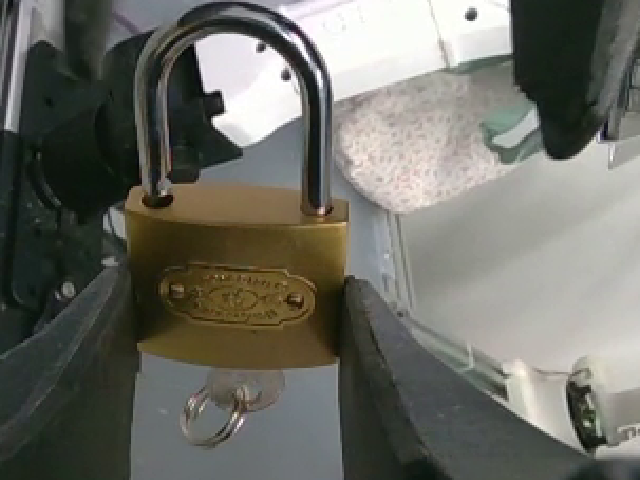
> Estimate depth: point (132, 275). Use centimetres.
~13.8cm
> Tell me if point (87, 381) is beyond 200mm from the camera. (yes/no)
no
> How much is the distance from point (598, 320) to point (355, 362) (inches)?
~81.2in
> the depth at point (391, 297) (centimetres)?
~94.6cm
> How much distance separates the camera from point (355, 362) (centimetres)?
~11.2cm
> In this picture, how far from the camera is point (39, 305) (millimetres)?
~496mm
